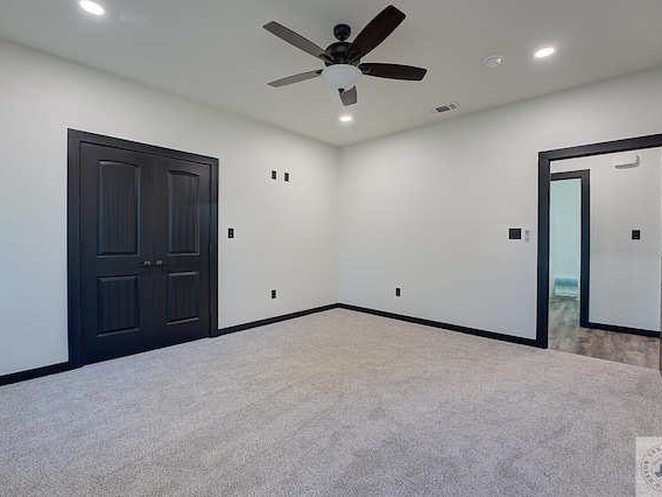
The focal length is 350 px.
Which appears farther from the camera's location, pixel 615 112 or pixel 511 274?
pixel 511 274

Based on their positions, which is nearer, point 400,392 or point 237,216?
point 400,392

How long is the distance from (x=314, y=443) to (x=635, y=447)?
5.98 ft

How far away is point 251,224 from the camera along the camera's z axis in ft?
15.0

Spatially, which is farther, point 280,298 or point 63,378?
point 280,298

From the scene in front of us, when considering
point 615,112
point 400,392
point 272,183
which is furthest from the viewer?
point 272,183

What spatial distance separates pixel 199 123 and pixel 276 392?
310 cm

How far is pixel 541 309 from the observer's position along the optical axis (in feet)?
12.4

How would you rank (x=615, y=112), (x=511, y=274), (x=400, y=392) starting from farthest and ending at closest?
(x=511, y=274), (x=615, y=112), (x=400, y=392)

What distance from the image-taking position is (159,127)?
12.1ft

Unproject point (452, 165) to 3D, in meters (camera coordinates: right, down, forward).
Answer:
(1.58, -1.08, 4.52)

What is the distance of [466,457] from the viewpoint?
189 centimetres

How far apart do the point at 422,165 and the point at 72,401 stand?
4510 millimetres

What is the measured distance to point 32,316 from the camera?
2.92m

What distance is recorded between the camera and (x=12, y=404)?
2471mm

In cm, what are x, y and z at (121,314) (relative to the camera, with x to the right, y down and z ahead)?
(-207, 65, 343)

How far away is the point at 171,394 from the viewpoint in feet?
8.65

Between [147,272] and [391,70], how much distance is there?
3.01 metres

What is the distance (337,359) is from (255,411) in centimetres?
116

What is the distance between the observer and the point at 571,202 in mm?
6789

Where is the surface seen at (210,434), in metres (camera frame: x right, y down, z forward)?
(-0.73, 1.13, 2.11)

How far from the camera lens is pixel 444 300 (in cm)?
460

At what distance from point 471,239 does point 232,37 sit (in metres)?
3.38
